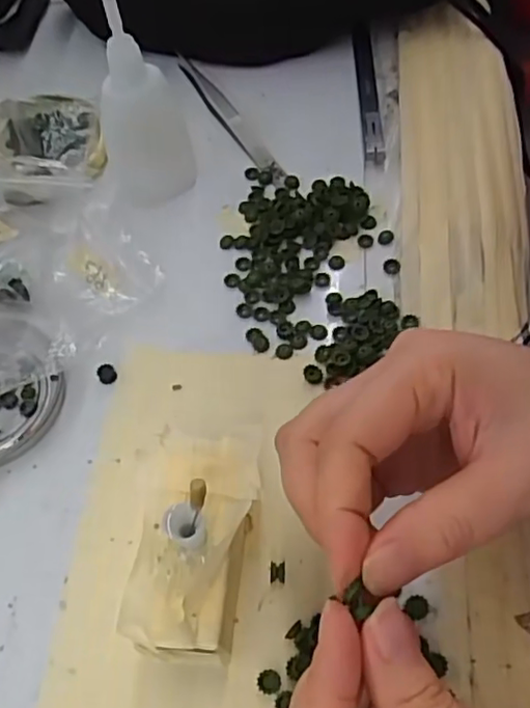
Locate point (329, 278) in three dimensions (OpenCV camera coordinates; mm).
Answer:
(32, -36, 331)

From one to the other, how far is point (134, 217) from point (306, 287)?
0.103 meters

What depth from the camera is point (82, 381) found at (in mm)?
303

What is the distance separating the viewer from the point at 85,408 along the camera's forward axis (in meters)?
0.298

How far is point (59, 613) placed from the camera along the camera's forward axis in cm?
24.8

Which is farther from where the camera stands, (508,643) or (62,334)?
(62,334)

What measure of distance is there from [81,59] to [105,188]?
0.164 metres

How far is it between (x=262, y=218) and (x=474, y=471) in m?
0.206

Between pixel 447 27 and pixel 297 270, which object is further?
pixel 447 27

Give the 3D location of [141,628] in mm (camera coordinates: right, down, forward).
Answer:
(-41, 91, 203)

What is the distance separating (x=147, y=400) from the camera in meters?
0.299

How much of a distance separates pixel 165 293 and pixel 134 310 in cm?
1.8

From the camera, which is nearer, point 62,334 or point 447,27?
point 62,334

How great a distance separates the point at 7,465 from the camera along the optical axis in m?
0.286

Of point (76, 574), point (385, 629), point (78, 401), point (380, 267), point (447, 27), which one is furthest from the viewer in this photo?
point (447, 27)

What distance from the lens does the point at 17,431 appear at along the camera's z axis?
0.296 metres

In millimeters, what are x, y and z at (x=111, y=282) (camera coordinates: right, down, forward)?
(-79, -35, 335)

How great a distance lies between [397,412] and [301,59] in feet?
1.018

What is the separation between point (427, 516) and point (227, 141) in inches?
10.89

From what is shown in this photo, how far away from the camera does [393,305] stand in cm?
31.3

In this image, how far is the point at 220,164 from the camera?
380 millimetres

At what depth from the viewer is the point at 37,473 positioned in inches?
11.16

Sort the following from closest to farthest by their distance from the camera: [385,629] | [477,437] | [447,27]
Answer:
[385,629]
[477,437]
[447,27]
